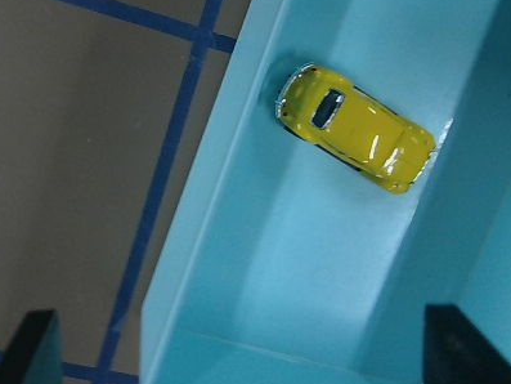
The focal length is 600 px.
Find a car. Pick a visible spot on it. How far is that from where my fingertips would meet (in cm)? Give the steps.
Where the fingertips would meet: at (237, 320), depth ≈ 16.0 cm
Car: at (321, 105), depth ≈ 36.1 cm
Ahead = object depth - fingertip depth = 36.1 - 16.0 = 20.1 cm
Right of the fingertips ≈ 6.5 cm
Down from the fingertips ≈ -5.7 cm
Straight-line distance = √(ahead² + right² + down²) = √(20.1² + 6.5² + (-5.7)²) = 21.9 cm
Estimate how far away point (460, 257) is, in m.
0.428
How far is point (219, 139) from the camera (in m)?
0.326
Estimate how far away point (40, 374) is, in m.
0.129
